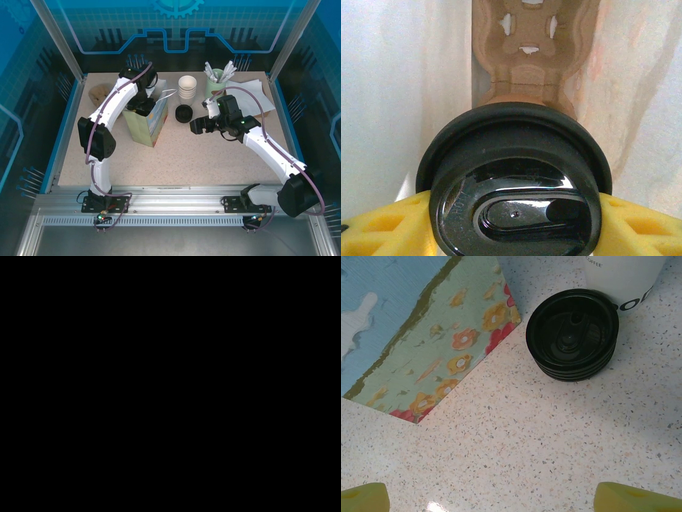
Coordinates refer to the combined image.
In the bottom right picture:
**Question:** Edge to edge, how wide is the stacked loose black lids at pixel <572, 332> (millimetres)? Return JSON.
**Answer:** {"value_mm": 88}

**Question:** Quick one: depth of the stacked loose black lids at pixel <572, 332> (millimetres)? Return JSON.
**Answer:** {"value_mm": 255}

